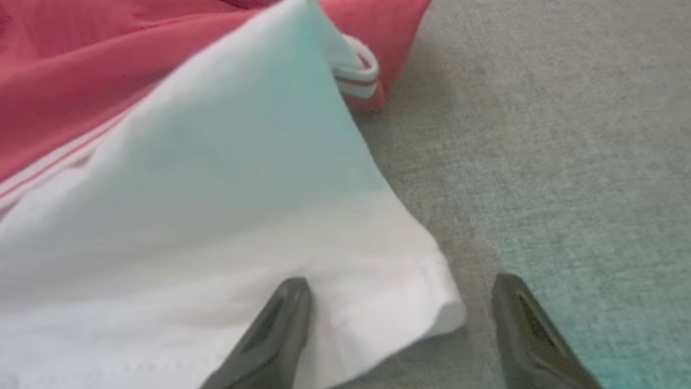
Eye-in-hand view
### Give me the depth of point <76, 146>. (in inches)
5 in.

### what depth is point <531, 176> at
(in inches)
5 in.

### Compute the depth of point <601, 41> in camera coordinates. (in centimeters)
15 cm.

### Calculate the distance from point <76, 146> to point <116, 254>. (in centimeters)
3 cm.

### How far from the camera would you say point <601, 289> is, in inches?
4 in.

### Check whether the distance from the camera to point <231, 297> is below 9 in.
Yes.

